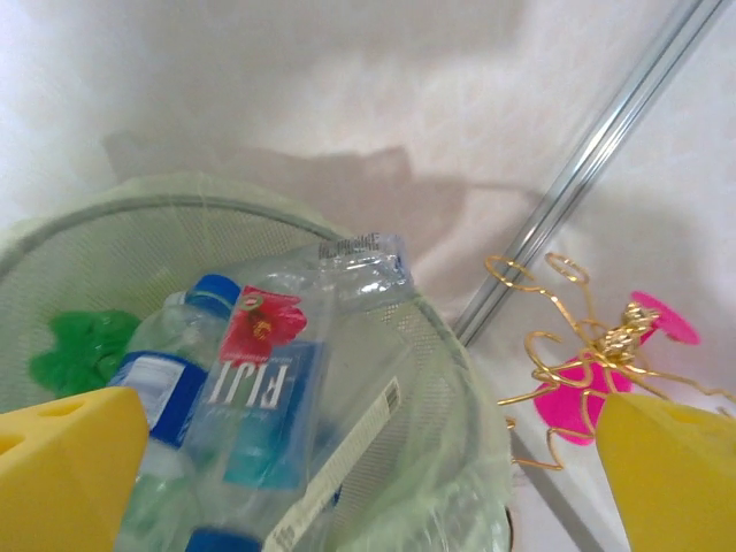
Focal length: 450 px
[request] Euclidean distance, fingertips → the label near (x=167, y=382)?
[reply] approximately 15.5 centimeters
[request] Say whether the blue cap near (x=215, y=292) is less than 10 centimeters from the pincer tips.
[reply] no
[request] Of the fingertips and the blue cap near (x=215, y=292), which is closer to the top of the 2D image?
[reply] the blue cap near (x=215, y=292)
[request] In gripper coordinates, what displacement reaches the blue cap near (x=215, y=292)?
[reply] 9.5 centimeters left, then 7.0 centimeters down, then 16.0 centimeters forward
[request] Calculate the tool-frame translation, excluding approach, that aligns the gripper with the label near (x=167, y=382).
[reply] 9.8 centimeters left, then 7.8 centimeters down
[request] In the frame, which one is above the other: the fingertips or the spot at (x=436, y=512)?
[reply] the fingertips
